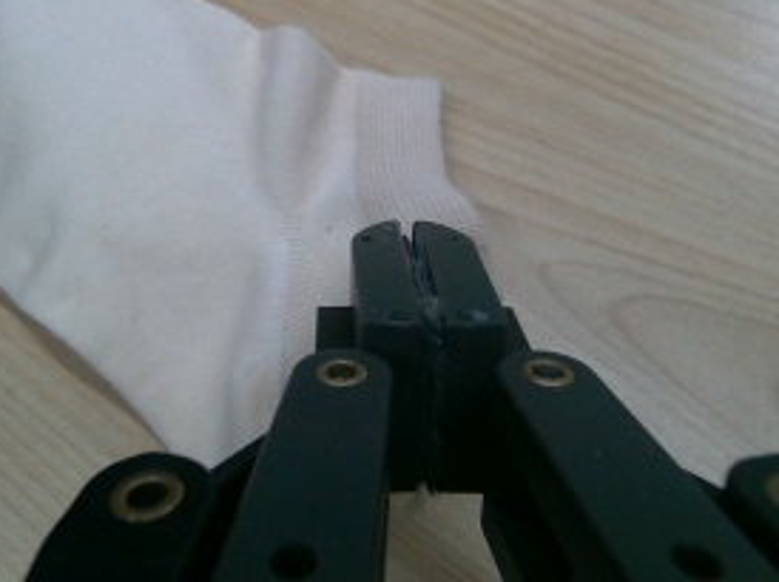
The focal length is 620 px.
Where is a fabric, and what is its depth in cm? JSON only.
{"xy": [129, 149], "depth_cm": 11.6}
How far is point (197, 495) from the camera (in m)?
0.056
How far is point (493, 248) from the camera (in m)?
0.124
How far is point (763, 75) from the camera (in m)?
0.138
